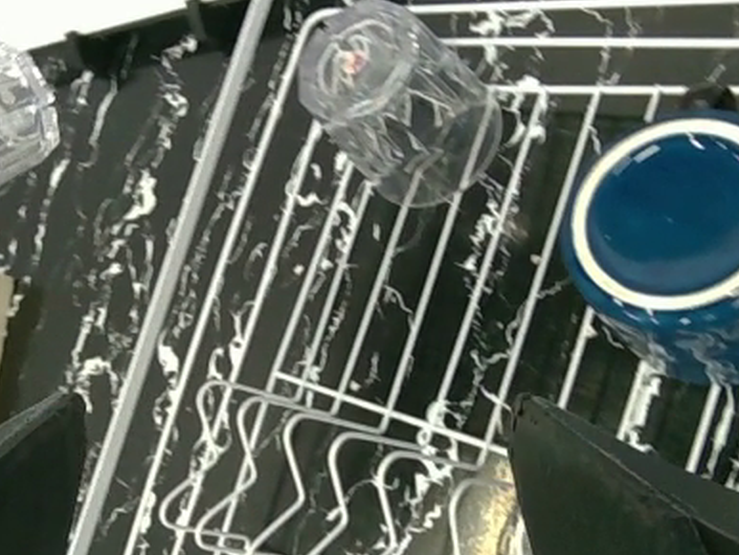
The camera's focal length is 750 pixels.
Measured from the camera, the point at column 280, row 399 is 46 centimetres away.
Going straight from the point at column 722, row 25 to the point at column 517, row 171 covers 12 centimetres.
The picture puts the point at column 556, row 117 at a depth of 43 centimetres.
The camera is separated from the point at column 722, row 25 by 40 centimetres.
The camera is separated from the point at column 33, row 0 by 65 centimetres.
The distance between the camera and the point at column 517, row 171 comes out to 43 centimetres.
